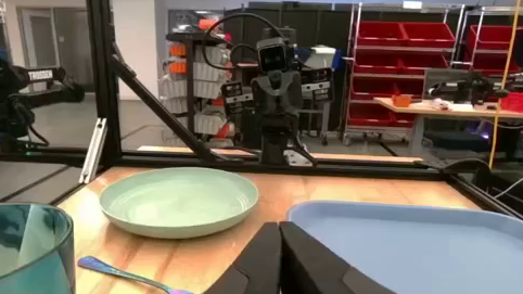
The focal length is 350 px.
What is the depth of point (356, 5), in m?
3.62
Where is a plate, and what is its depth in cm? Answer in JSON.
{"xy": [169, 202], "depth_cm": 58.8}
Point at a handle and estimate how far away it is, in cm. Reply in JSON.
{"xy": [87, 261], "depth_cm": 41.7}
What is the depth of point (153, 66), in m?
4.79
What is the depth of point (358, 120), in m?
3.69
